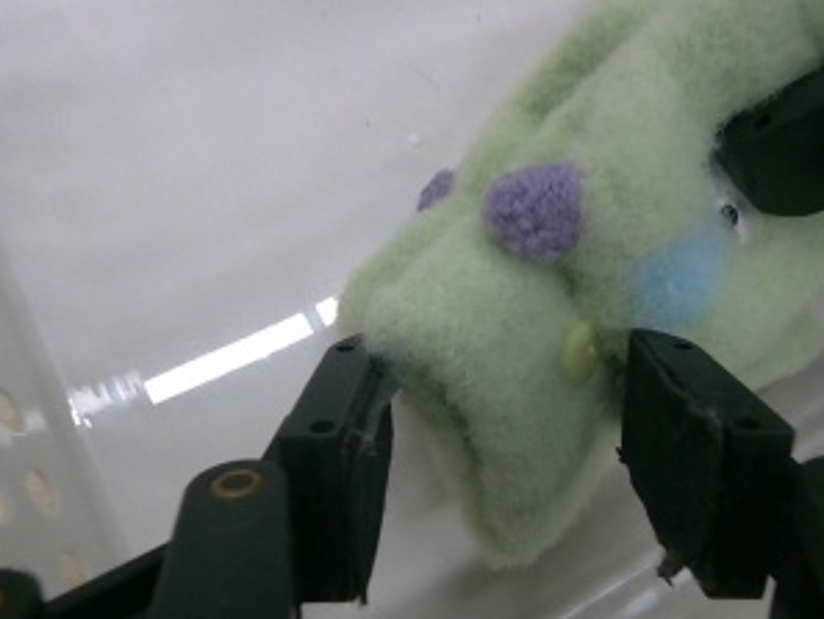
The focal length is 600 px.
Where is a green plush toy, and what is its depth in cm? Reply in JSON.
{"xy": [584, 240], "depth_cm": 10.0}
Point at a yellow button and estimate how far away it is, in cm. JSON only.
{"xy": [578, 351], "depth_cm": 9.3}
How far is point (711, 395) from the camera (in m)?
0.07
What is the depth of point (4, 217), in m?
0.13
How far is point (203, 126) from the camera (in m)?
0.14
